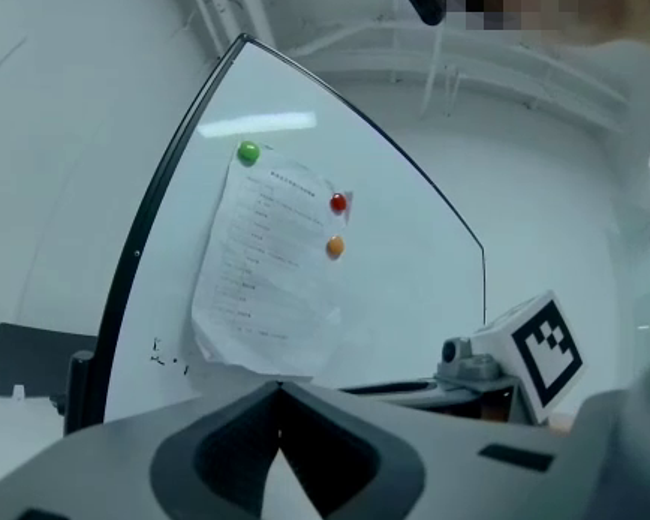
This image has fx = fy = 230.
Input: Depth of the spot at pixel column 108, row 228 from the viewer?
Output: Looks like 629 millimeters.
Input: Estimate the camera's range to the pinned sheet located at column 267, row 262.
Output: About 268 millimeters from the camera.
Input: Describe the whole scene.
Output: A wide-angle view looks up at a dark-framed whiteboard in a pale room, with a printed paper held on it by round green, red and orange magnets. A white block with a black-and-white marker pattern is at the right, and part of a grey gripper fills the bottom of the view. Pipes or beams run along the white ceiling above.
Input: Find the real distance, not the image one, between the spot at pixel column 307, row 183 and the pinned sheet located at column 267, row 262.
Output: About 149 millimeters apart.
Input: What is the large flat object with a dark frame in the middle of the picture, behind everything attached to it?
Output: A whiteboard.
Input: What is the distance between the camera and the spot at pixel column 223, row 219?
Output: It's roughly 238 millimeters from the lens.
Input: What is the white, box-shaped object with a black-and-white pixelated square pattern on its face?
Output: It is a block carrying a square fiducial marker, the kind cameras use for tracking.
